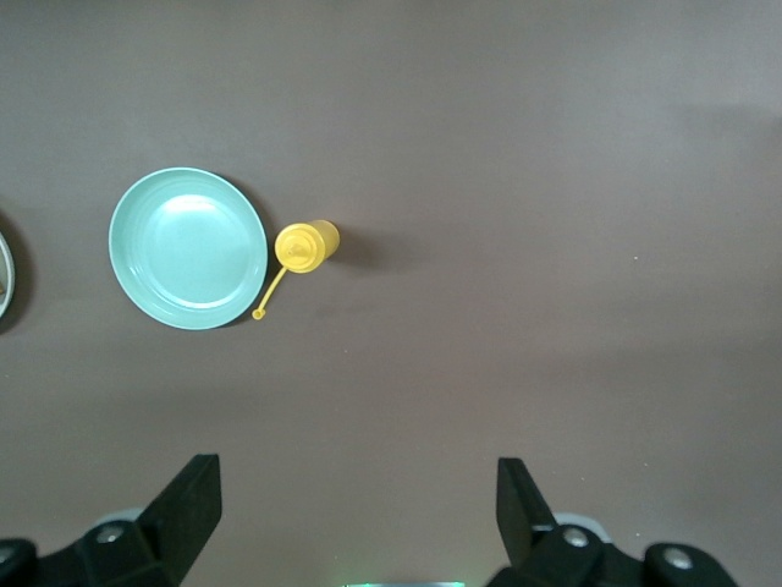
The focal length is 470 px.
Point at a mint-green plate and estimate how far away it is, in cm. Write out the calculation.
Position in the image: (186, 247)
Opposite edges: (188, 168), (188, 329)
Span in pixels = 329 - 168 = 161 px
Real span: about 19.9 cm
Depth = focal length * real span / span in pixels = 470 * 19.9 / 161 = 58.1 cm
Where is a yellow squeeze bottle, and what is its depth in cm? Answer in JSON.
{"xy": [306, 245], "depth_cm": 44.2}
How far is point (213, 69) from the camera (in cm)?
55.7
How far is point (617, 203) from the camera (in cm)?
56.7
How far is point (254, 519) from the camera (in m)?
0.68
